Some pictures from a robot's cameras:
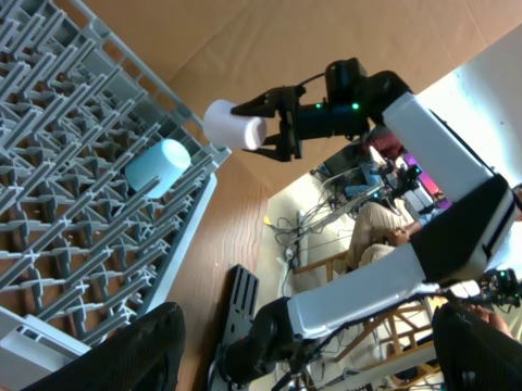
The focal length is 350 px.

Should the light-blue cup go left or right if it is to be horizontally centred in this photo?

right

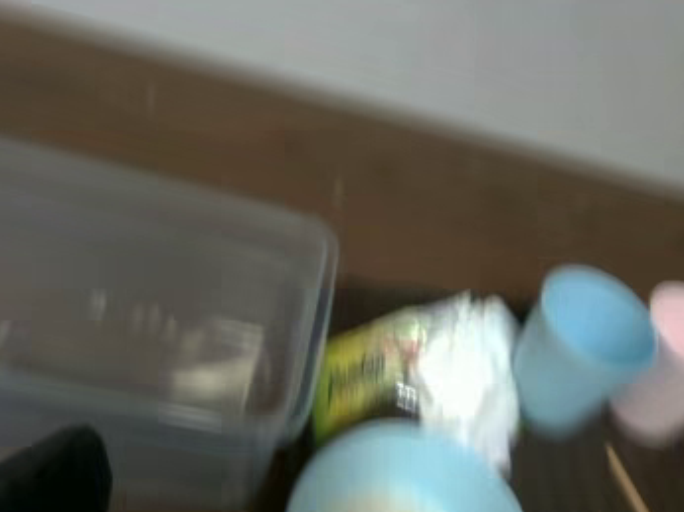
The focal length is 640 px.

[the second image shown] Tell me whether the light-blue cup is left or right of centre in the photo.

right

